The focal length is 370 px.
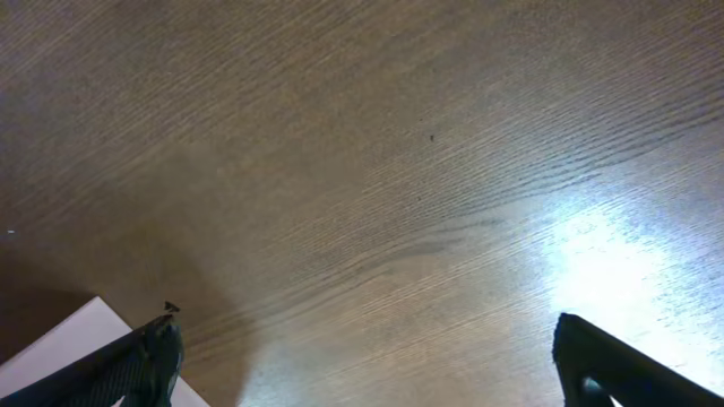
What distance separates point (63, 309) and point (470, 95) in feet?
1.326

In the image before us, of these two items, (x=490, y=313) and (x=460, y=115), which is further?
(x=490, y=313)

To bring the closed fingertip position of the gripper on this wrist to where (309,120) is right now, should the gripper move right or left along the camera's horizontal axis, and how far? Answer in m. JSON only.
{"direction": "left", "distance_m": 0.036}

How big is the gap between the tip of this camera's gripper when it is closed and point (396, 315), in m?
0.237

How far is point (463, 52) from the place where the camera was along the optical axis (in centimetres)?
25.0

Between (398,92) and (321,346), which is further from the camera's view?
(321,346)

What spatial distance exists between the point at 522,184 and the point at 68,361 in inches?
14.84

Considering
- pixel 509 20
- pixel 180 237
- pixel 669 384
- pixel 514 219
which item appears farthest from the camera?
pixel 180 237

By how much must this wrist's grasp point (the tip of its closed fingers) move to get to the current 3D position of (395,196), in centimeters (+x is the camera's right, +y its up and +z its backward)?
(2.9, 4.0, -19.1)

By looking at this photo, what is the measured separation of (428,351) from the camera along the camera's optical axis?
1.084 feet

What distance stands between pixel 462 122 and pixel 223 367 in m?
0.311

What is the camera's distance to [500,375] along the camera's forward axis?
0.335 meters

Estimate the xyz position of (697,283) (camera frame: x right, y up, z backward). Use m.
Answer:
(0.274, -0.066, -0.294)

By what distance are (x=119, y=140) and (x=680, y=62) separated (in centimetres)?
40.7

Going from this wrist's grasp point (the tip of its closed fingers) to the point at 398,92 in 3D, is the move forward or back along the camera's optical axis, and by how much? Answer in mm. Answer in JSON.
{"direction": "forward", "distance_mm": 165}

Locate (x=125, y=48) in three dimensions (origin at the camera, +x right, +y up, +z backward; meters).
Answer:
(-0.168, 0.111, -0.261)

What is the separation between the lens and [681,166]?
0.265 metres

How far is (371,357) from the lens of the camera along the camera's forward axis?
0.337 m

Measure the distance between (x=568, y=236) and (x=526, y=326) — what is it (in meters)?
0.087

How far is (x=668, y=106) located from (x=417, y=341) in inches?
10.32

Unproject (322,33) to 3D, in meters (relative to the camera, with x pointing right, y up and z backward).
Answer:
(-0.024, 0.116, -0.250)

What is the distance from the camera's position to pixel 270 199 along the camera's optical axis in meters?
0.292

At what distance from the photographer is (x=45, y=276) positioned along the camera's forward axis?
1.082 ft

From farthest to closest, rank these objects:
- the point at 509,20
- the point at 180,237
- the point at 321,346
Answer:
the point at 321,346
the point at 180,237
the point at 509,20

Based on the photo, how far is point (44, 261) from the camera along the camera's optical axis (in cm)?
32.4

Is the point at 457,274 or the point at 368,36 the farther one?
the point at 457,274

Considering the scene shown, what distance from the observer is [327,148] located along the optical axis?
0.906 feet
